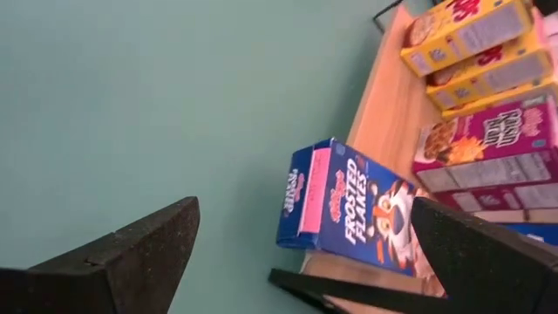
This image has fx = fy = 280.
(1) Is the gripper currently to the right of the pink Raisin Bran box at pixel (485,165), so that it must move left? Yes or no?
Solution: No.
(2) Measure the sideways offset of the yellow box at pixel (543,86) from the jaws.
Solution: 284mm right.
(3) how far to the blue cereal box at pixel (345,213) from the fingertips
Solution: 74mm.
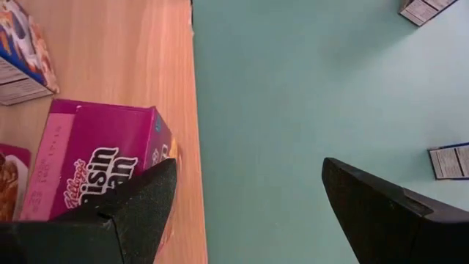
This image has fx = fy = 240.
(4) Is the gripper currently to the right of the pink cereal box at pixel (15,156), so that it must move left? Yes or no?
Solution: Yes.
